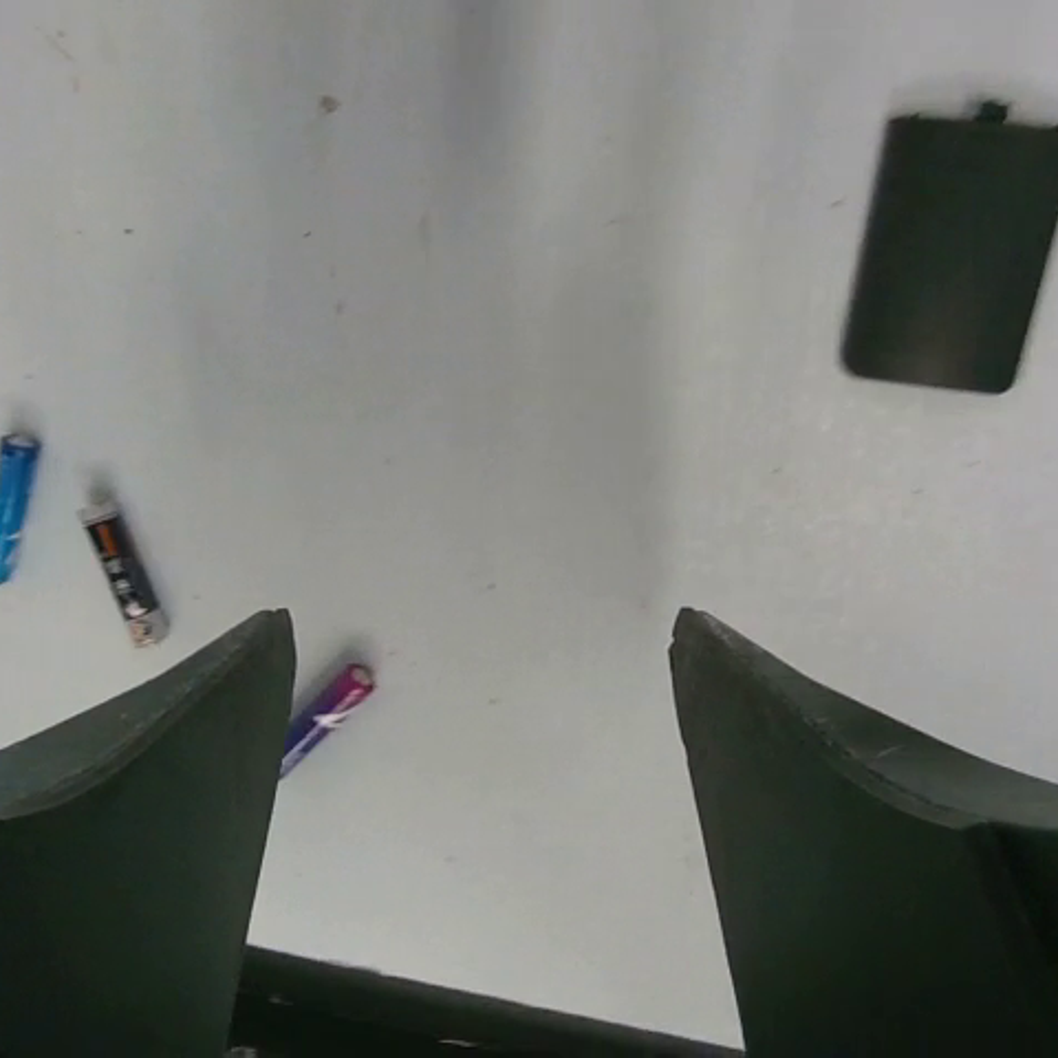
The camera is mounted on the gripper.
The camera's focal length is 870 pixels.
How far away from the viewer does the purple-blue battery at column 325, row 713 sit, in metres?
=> 0.241
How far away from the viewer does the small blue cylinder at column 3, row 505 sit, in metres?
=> 0.239
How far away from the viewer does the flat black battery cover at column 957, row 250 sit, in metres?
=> 0.188
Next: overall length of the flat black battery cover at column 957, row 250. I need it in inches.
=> 2.4
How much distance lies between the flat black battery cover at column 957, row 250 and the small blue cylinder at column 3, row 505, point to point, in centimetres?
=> 25.0
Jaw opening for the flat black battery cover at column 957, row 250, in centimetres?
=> 3.9
